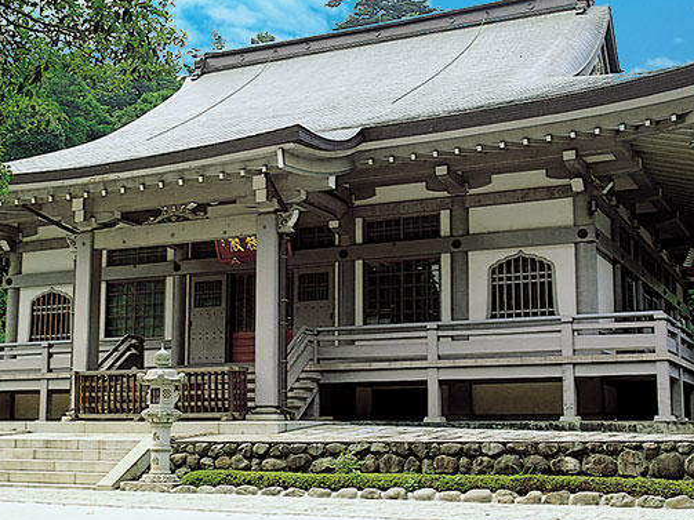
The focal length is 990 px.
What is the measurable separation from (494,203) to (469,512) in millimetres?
7557

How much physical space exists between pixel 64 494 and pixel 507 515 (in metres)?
5.25

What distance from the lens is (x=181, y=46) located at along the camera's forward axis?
9262 millimetres

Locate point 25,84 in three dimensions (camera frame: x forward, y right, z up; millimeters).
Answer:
(8314, -2741, 1494)

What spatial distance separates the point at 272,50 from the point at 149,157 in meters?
10.7

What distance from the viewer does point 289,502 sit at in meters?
10.4

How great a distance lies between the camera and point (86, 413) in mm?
15282

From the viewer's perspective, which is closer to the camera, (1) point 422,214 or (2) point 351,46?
(1) point 422,214

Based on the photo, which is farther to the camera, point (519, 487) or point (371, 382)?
point (371, 382)

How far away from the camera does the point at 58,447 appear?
1359cm

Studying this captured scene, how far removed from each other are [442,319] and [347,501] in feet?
19.9

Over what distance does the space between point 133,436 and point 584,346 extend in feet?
21.7

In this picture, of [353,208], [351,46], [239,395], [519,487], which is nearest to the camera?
[519,487]

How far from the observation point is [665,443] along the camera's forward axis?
1045cm

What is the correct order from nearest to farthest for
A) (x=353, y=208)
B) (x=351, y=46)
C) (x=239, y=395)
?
(x=239, y=395) < (x=353, y=208) < (x=351, y=46)

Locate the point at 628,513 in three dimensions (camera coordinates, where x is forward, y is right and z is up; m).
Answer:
(9.30, 2.59, -2.34)

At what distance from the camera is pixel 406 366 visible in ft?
50.3

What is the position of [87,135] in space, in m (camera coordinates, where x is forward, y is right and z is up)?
(39.34, -10.43, 4.99)

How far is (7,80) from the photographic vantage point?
849 cm

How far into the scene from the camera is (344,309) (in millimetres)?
17160

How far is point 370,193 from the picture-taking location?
56.0ft

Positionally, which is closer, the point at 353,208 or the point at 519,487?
the point at 519,487

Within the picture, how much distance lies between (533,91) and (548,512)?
26.7 feet
